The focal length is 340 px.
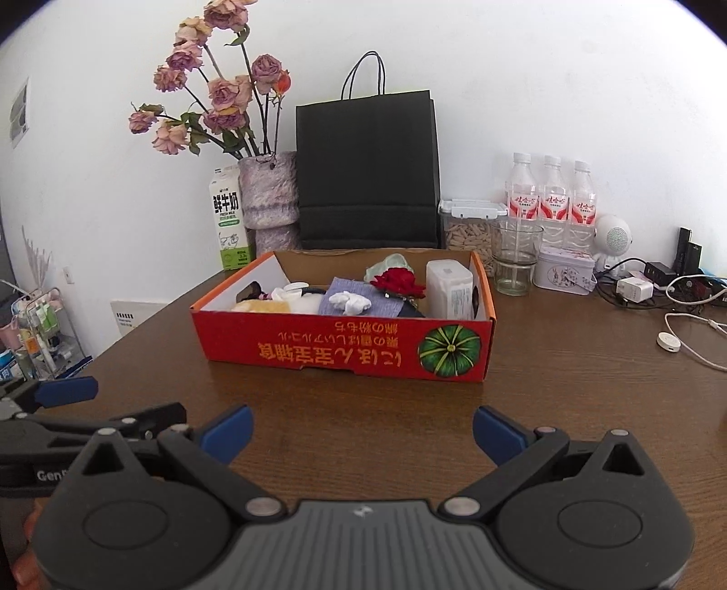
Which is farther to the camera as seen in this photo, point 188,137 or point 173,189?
point 173,189

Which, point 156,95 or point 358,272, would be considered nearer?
point 358,272

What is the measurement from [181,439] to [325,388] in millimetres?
259

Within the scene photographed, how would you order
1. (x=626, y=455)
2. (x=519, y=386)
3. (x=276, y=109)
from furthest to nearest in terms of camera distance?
(x=276, y=109), (x=519, y=386), (x=626, y=455)

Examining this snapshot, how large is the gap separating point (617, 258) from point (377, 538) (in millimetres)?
703

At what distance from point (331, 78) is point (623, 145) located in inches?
24.16

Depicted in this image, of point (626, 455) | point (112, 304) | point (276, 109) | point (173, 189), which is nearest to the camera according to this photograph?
point (626, 455)

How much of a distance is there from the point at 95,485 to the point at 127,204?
115.6cm

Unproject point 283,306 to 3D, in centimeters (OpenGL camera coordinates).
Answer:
(-9.1, 2.4, -37.2)

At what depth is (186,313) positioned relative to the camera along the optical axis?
52.7 cm

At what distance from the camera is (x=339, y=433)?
0.915 ft

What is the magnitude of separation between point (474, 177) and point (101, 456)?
2.229ft

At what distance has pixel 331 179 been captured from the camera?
22.18 inches

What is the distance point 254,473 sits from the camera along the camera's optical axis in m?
0.240

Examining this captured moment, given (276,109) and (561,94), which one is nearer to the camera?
(561,94)

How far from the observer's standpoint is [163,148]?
0.481m

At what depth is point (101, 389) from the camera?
0.341 metres

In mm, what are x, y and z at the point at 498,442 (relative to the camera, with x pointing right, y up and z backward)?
(45, -39, -103)

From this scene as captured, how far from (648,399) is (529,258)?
0.281 metres

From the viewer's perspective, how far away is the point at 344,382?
0.339 m

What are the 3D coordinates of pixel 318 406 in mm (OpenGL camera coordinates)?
(-43, -74, -309)

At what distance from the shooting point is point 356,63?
0.529m

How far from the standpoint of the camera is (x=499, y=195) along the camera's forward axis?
0.591 meters
